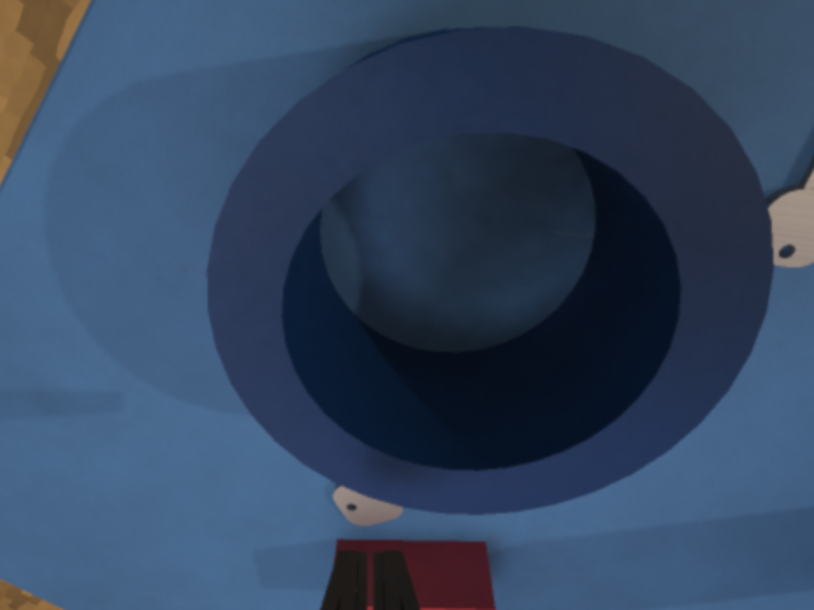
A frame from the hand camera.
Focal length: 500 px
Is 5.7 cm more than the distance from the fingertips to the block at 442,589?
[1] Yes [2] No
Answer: 2
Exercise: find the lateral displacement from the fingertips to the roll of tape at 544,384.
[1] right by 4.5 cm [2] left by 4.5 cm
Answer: 1
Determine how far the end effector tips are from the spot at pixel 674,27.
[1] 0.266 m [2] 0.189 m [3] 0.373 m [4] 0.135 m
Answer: 4
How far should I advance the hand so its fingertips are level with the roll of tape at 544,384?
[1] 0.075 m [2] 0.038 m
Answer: 2
